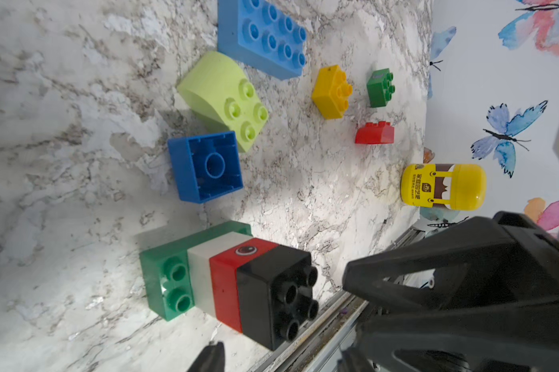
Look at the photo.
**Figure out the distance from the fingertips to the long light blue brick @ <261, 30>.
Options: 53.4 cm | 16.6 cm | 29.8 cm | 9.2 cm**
16.6 cm

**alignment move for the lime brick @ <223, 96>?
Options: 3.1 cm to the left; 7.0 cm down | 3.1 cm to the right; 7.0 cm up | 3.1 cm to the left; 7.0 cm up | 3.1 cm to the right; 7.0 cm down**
3.1 cm to the left; 7.0 cm up

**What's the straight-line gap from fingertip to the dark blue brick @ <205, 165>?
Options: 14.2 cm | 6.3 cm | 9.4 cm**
9.4 cm

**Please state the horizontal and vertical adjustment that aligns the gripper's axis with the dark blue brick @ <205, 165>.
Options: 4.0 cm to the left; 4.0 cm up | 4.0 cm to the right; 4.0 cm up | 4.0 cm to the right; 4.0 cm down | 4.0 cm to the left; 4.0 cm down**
4.0 cm to the left; 4.0 cm up

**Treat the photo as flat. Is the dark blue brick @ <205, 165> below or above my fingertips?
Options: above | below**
above

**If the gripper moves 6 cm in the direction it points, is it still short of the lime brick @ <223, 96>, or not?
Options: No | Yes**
Yes

